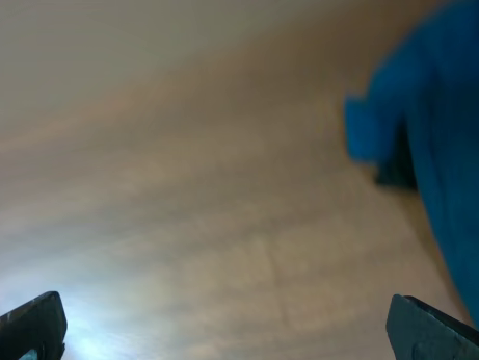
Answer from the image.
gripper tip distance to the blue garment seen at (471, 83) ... 376 millimetres
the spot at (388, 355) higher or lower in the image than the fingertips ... lower
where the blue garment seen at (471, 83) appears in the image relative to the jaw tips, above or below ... above
